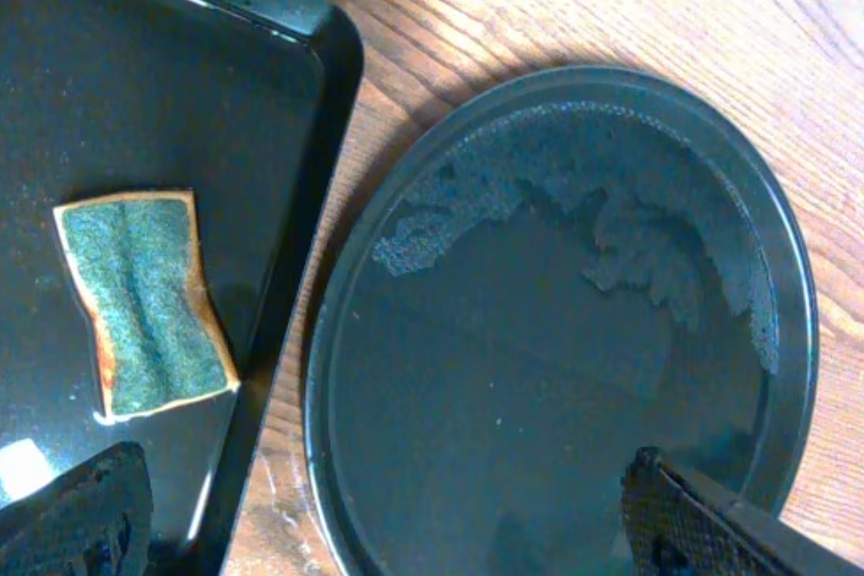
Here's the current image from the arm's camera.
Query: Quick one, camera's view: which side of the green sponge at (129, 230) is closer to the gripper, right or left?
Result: right
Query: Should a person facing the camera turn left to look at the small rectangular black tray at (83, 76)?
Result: no
